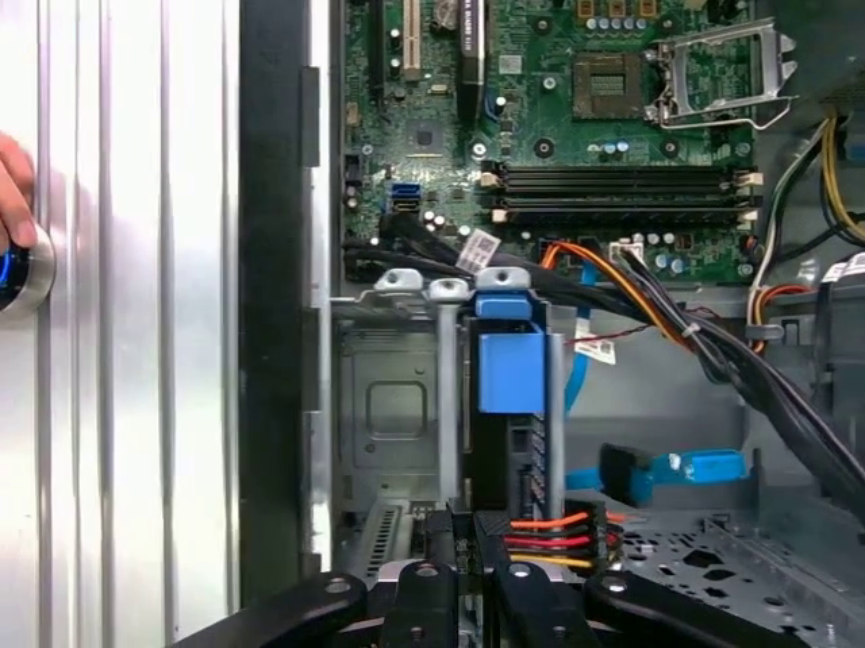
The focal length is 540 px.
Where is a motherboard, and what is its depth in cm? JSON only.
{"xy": [500, 114], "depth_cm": 31.8}
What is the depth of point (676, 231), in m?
0.311
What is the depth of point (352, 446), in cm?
32.8
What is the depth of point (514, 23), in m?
0.320
